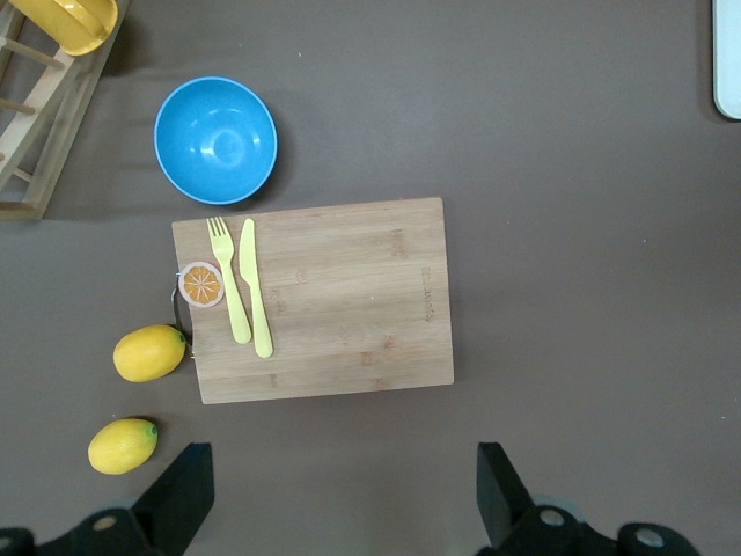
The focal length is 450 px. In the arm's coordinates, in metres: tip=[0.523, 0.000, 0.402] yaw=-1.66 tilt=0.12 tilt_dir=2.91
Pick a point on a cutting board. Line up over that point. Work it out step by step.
Cutting board: at (353, 275)
Going straight down, the gripper lands at: (371, 267)
Offset right in the image: about -0.021 m
Offset up in the image: about -0.009 m
Image right, in the arm's axes = (cos(yaw), sin(yaw)) = (cos(-1.66), sin(-1.66)) = (-0.089, -0.996)
Image up, in the arm's axes = (-sin(yaw), cos(yaw)) = (0.996, -0.089)
Move = offset right * image right + offset up * image up = -0.021 * (-0.089, -0.996) + (-0.009) * (0.996, -0.089) = (-0.007, 0.022) m
Target = tip + move = (0.523, 0.000) + (-0.007, 0.022) = (0.516, 0.022) m
Length of the move = sqrt((-0.007)^2 + 0.022^2) = 0.023 m
Lined up already (within 0.02 m)? 0.023 >= 0.02, so no
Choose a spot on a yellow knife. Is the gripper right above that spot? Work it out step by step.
Yellow knife: at (248, 251)
Going straight down, the gripper lands at: (371, 267)
Offset right in the image: about -0.150 m
Offset up in the image: about 0.023 m
Image right, in the arm's axes = (cos(yaw), sin(yaw)) = (cos(-1.66), sin(-1.66)) = (-0.089, -0.996)
Image up, in the arm's axes = (-sin(yaw), cos(yaw)) = (0.996, -0.089)
Move = offset right * image right + offset up * image up = -0.150 * (-0.089, -0.996) + 0.023 * (0.996, -0.089) = (0.036, 0.147) m
Target = tip + move = (0.523, 0.000) + (0.036, 0.147) = (0.559, 0.147) m
Length of the move = sqrt(0.036^2 + 0.147^2) = 0.151 m
Lined up (within 0.02 m)? 0.151 >= 0.02, so no
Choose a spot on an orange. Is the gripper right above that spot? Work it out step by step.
Orange: at (199, 283)
Going straight down, the gripper lands at: (371, 267)
Offset right in the image: about -0.213 m
Offset up in the image: about -0.015 m
Image right, in the arm's axes = (cos(yaw), sin(yaw)) = (cos(-1.66), sin(-1.66)) = (-0.089, -0.996)
Image up, in the arm's axes = (-sin(yaw), cos(yaw)) = (0.996, -0.089)
Move = offset right * image right + offset up * image up = -0.213 * (-0.089, -0.996) + (-0.015) * (0.996, -0.089) = (0.004, 0.213) m
Target = tip + move = (0.523, 0.000) + (0.004, 0.213) = (0.527, 0.213) m
Length of the move = sqrt(0.004^2 + 0.213^2) = 0.213 m
Lined up (within 0.02 m)? 0.213 >= 0.02, so no
